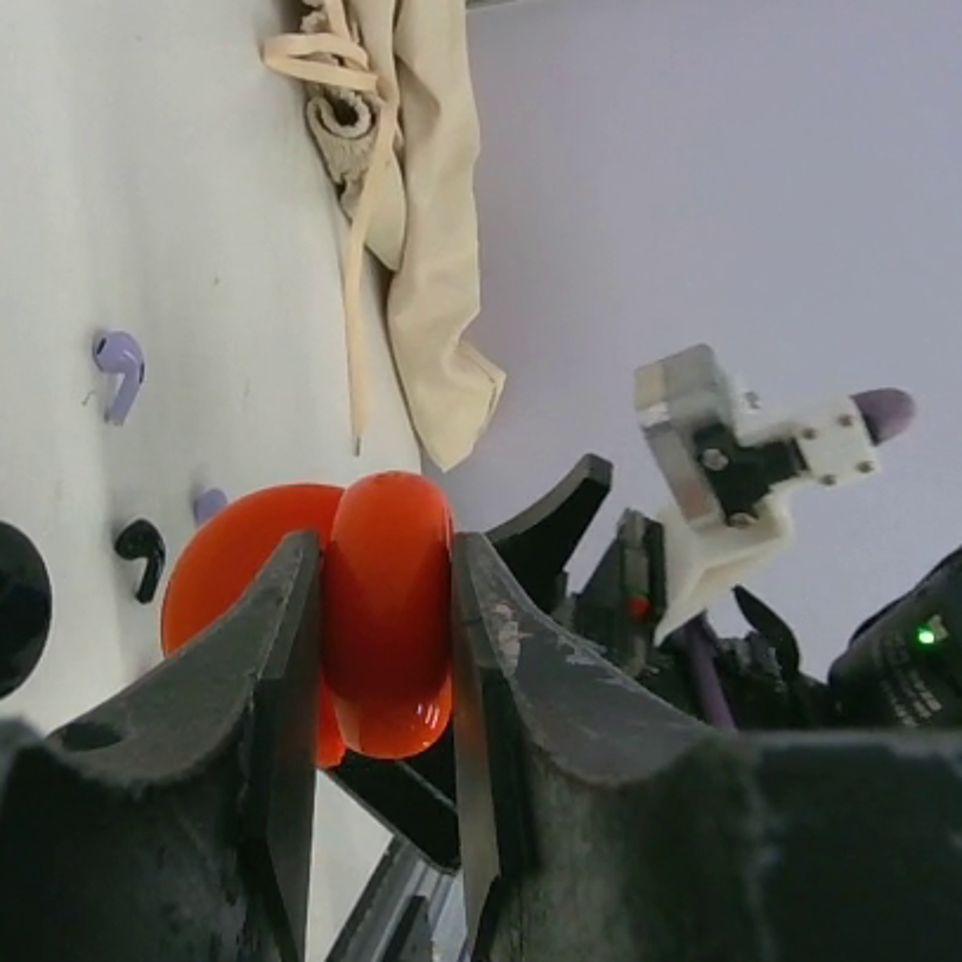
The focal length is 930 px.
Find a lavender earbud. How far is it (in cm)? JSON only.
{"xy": [119, 358], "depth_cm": 32.5}
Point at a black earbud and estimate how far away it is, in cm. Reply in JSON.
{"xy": [140, 542], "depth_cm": 33.0}
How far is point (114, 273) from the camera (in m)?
0.343
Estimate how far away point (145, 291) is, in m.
0.364
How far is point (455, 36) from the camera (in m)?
0.639
